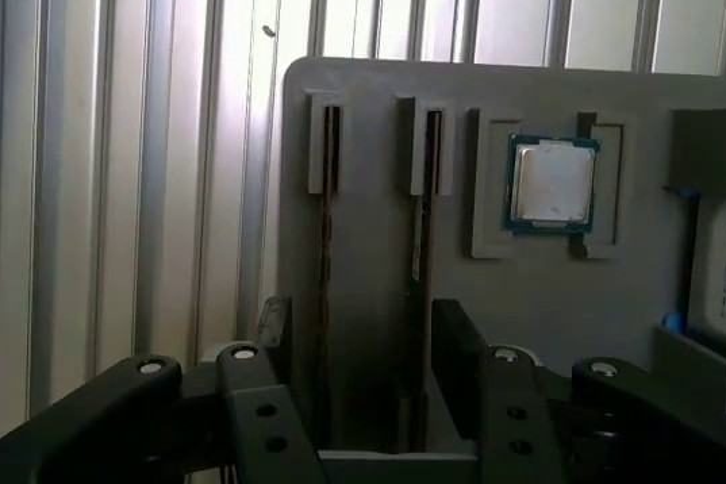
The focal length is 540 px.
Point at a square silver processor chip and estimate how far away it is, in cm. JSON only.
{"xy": [553, 173], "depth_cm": 20.4}
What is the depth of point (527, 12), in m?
0.216
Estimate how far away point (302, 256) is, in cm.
20.9
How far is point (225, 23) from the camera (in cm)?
20.5
